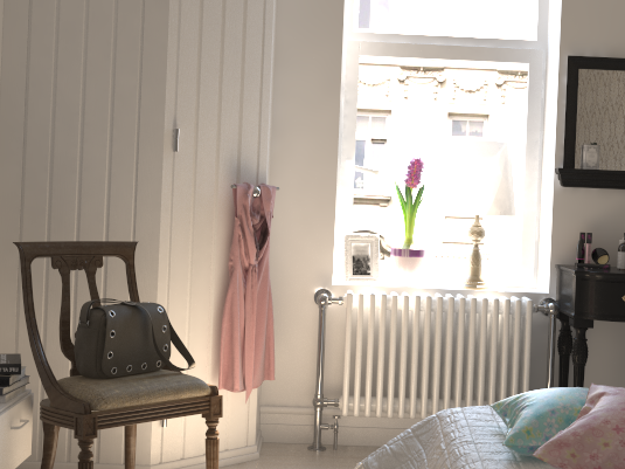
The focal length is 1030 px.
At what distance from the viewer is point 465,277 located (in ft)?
15.5

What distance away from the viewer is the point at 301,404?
4.52 m

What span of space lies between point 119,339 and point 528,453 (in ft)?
4.69

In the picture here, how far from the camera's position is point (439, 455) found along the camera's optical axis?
2.61m

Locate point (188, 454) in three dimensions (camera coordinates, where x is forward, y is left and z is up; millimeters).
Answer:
(4007, 473, -840)

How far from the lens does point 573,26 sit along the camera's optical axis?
4.44 metres

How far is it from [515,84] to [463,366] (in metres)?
1.31

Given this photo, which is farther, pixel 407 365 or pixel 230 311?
pixel 407 365

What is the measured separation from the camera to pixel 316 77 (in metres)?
4.46

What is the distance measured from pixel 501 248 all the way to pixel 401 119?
753 millimetres

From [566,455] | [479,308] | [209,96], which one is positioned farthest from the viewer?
[479,308]

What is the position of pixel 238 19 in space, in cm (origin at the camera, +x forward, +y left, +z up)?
(405, 29, 85)

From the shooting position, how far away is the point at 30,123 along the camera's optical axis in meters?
3.84

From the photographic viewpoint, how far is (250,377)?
4.11 m

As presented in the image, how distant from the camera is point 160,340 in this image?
3.40 m

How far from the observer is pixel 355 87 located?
4705 mm

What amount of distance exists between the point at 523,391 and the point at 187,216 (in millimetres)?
1604

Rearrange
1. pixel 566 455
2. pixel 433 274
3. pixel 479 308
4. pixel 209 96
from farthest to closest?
pixel 433 274 → pixel 479 308 → pixel 209 96 → pixel 566 455

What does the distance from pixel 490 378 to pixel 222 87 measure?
1.65 meters

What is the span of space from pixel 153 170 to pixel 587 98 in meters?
1.92

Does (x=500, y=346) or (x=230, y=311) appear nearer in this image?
(x=230, y=311)

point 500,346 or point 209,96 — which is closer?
point 209,96

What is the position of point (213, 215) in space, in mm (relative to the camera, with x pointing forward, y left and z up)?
(4024, 385, 74)
